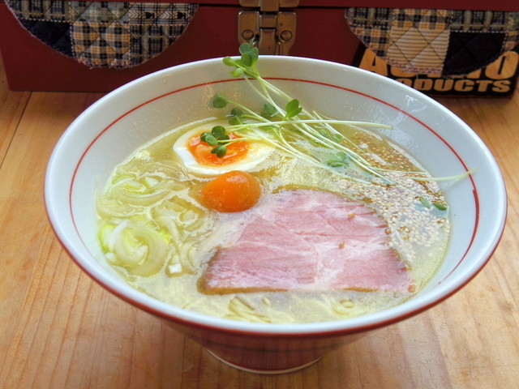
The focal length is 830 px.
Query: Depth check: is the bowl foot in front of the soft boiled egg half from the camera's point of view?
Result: Yes.
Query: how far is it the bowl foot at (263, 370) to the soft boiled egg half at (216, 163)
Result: 4.7 inches.
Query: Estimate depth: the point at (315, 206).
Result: 16.3 inches.
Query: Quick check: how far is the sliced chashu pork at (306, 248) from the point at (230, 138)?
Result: 3.9 inches.
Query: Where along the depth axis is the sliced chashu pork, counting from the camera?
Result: 15.3 inches.
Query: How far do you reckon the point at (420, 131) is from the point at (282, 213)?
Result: 3.5 inches.
